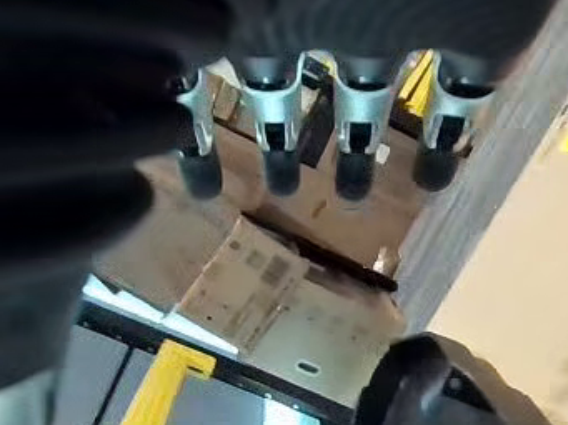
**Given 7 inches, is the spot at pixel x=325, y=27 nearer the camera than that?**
yes

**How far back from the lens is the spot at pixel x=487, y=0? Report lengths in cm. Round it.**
Roughly 8 centimetres from the viewpoint.

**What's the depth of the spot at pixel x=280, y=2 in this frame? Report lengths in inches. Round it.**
The spot at pixel x=280, y=2 sits about 3 inches away.

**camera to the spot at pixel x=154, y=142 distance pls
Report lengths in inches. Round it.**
I'd estimate 3 inches.

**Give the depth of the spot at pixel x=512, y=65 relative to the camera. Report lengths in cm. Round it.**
Roughly 10 centimetres from the viewpoint.

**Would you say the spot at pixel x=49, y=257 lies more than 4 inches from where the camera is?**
no

